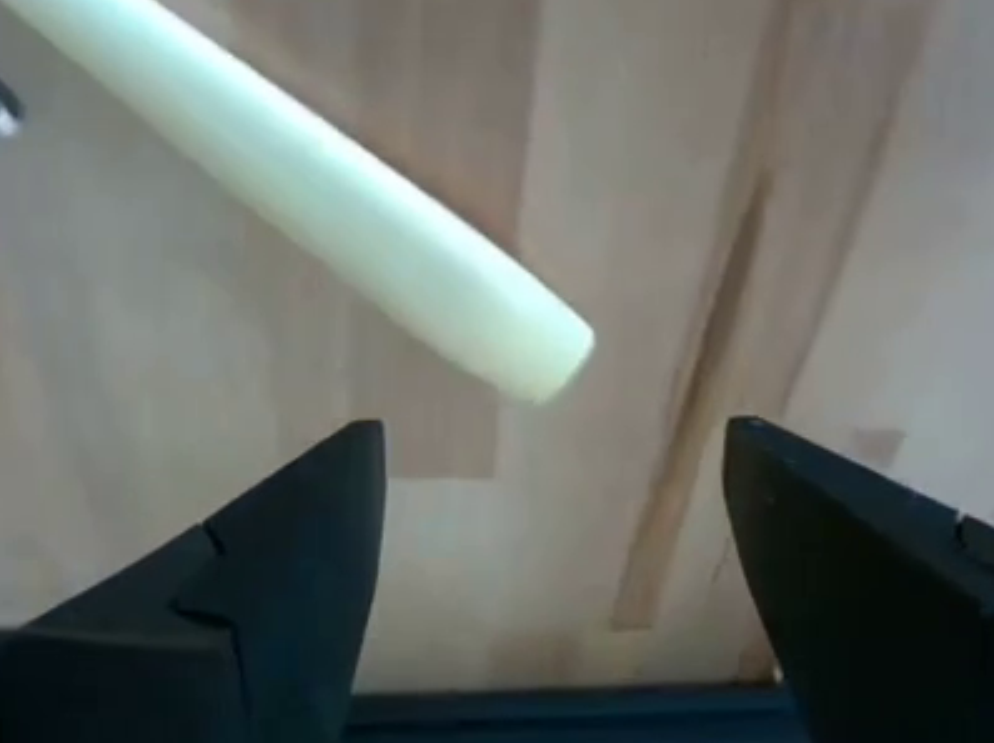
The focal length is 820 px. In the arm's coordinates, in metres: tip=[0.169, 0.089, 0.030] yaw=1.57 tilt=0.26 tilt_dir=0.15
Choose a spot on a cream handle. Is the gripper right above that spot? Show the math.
Cream handle: at (456, 291)
Where the gripper would land: (550, 322)
Error right in the image ≈ -0.015 m
Error up in the image ≈ 0.008 m
Image right, in the arm's axes = (cos(yaw), sin(yaw)) = (cos(1.57), sin(1.57)) = (0.001, 1.000)
Image up, in the arm's axes = (-sin(yaw), cos(yaw)) = (-1.000, 0.001)
Move = error right × image right + error up × image up = -0.015 × (0.001, 1.000) + 0.008 × (-1.000, 0.001) = (-0.008, -0.015) m
New position = tip + move = (0.169, 0.089) + (-0.008, -0.015) = (0.161, 0.074) m
Length of the move = √((-0.008)² + (-0.015)²) = 0.017 m
Lined up (within 0.02 m)? 0.017 < 0.02, so yes
